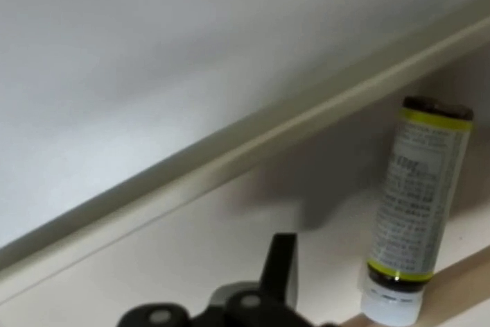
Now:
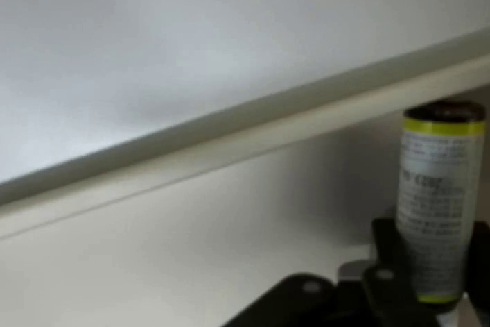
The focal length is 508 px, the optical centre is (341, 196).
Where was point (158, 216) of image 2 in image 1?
[186, 231]
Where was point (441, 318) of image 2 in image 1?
moved
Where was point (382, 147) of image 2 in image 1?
[375, 132]
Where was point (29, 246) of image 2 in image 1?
[76, 279]
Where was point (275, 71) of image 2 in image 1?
[268, 82]
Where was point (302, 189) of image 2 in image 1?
[311, 183]
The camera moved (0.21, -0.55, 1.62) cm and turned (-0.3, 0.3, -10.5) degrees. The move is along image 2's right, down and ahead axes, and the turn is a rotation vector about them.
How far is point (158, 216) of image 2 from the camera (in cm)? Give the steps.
Match in image 1: (186, 231)
Lens distortion: small
Without the rotation = (186, 231) rotated by (0.3, -0.3, 10.5) degrees = (180, 199)
Disparity in x = 180 − 158 = 22 px
Pixels from centre = 180 − 341 = -161 px
Depth = (focal length × move right − pixels from centre × move ahead) / disparity = (508 × 0.21 − (-161) × 1.62) / 22 = (106.68 − (-260.82)) / 22 = 367.5 / 22 = 16.7 cm
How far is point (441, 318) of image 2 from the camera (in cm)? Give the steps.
Match in image 1: it moved, so can't triangulate
Estimated depth ≈ 15.7 cm
